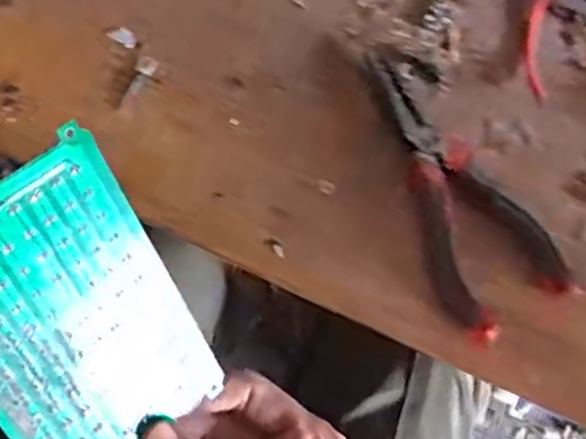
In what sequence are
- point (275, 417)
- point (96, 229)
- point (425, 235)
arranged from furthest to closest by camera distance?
point (425, 235)
point (275, 417)
point (96, 229)

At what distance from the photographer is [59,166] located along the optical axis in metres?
0.23

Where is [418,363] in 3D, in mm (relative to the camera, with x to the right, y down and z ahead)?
(82, 96, 486)

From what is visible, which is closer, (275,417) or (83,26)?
(275,417)

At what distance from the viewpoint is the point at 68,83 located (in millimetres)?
360

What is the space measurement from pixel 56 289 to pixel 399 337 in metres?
0.17

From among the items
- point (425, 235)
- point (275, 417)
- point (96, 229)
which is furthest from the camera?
point (425, 235)

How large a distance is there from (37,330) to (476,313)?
0.663 ft

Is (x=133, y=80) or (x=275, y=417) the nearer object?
(x=275, y=417)

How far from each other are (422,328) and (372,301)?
1.01 inches

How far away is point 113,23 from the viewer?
1.219 feet

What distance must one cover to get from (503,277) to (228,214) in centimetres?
14.3

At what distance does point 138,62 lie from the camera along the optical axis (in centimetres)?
36.8

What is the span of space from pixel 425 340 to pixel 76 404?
0.548 ft

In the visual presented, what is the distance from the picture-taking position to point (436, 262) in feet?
1.14

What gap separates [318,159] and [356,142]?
0.02 m

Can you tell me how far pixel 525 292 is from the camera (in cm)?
36.4

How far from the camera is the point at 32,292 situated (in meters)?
0.24

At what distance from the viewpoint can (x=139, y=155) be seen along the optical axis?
0.36 meters

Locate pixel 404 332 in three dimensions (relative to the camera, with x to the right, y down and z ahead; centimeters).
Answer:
(5.1, 5.3, 34.1)

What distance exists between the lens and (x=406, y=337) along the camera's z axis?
341 mm

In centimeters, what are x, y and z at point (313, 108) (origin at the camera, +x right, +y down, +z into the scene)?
(1.0, -6.0, 36.8)

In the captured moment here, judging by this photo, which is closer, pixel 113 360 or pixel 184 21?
pixel 113 360
